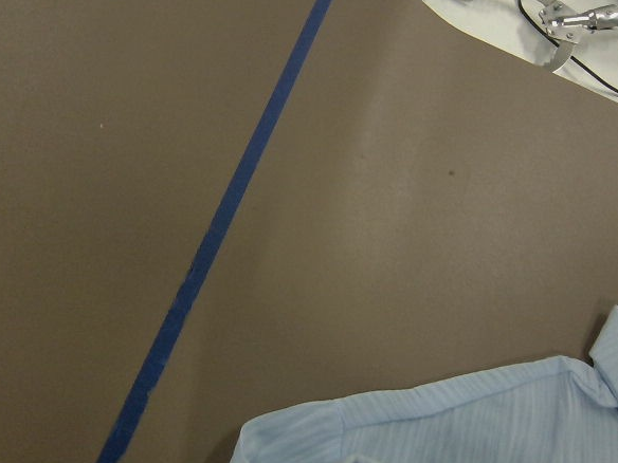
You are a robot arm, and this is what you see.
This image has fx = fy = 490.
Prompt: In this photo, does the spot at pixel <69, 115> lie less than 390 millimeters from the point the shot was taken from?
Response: yes

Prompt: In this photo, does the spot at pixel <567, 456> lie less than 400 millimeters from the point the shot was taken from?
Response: yes

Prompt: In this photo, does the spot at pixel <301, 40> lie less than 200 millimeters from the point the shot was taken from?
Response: no

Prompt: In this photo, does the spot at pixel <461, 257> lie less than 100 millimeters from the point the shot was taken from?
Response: no

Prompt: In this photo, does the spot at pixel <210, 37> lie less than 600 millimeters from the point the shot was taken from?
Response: yes

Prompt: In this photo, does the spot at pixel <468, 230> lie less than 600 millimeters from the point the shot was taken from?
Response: yes

